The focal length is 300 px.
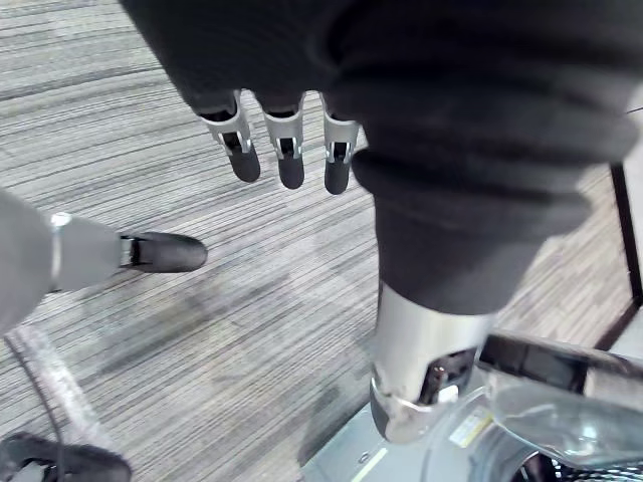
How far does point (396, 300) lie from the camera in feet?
0.259

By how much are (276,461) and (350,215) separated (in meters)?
0.498

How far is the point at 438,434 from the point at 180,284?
52.2cm

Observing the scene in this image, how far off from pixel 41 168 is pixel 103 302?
22.2cm

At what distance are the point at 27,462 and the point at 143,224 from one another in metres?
0.365

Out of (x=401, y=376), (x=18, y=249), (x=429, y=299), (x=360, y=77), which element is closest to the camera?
(x=360, y=77)

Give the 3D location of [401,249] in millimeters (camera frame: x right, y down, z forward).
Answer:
(16, 0, 67)

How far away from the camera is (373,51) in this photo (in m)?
0.046

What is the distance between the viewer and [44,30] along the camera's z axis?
46.0cm

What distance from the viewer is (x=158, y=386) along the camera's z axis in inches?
19.86

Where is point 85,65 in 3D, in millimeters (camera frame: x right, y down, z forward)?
(-385, -293, 481)

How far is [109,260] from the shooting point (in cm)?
30.7

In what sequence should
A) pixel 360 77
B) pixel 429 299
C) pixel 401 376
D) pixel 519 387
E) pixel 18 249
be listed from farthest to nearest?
pixel 519 387 → pixel 18 249 → pixel 401 376 → pixel 429 299 → pixel 360 77

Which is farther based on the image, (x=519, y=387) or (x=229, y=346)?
(x=229, y=346)

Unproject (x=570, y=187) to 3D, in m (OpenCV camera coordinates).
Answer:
(0.038, -0.010, 0.048)

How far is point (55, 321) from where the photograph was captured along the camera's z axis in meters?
0.454

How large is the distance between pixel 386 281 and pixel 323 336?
569 millimetres

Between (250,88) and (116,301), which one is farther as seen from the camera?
(116,301)

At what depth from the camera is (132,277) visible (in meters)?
0.497

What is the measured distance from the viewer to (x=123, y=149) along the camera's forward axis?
1.638 feet

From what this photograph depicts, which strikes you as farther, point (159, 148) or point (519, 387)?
point (159, 148)

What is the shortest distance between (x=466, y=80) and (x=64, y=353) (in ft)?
2.003

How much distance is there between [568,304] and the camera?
0.998 m
